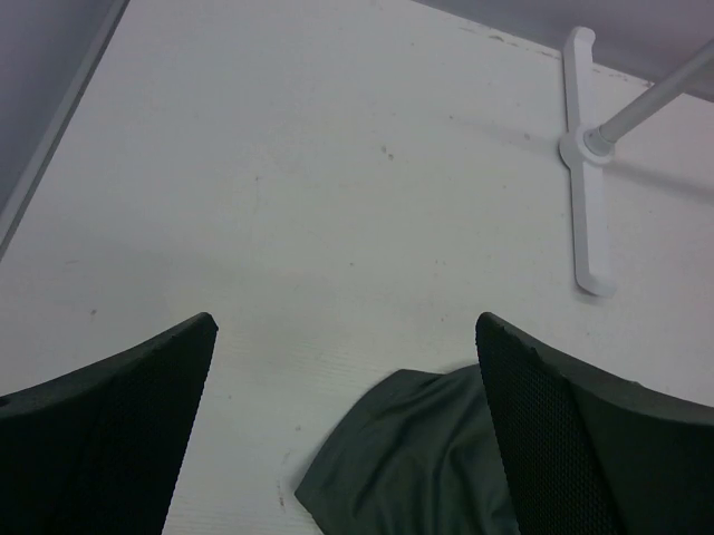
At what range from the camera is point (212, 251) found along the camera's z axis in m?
0.39

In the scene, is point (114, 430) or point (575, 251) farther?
point (575, 251)

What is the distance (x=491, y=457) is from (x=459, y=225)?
22.6cm

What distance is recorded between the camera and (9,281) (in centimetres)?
34.7

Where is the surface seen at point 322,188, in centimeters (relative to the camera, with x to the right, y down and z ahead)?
(-4.1, -8.2, 43.7)

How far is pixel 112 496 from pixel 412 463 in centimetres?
29.8

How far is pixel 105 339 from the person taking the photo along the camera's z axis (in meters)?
0.35

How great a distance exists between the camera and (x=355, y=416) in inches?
14.30

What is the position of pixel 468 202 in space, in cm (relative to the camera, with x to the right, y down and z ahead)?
(11.3, -7.4, 47.1)

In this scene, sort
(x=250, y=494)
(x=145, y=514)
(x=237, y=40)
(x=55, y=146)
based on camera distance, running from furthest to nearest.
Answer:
(x=237, y=40)
(x=55, y=146)
(x=250, y=494)
(x=145, y=514)

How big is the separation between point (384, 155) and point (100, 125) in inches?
10.92

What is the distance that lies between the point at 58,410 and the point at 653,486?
0.308 ft

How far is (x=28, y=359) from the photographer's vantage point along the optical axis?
0.33 meters

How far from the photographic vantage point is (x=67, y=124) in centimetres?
40.2

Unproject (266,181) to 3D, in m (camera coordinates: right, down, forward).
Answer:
(-0.096, -0.088, 0.426)

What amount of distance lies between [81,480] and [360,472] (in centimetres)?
30.1

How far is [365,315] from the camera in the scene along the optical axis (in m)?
0.40

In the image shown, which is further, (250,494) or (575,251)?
(575,251)

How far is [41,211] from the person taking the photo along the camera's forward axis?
0.37 m

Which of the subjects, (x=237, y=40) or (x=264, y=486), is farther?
(x=237, y=40)

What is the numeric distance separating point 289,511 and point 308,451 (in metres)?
0.04

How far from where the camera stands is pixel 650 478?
0.210 ft

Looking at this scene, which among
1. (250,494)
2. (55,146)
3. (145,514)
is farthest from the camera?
(55,146)
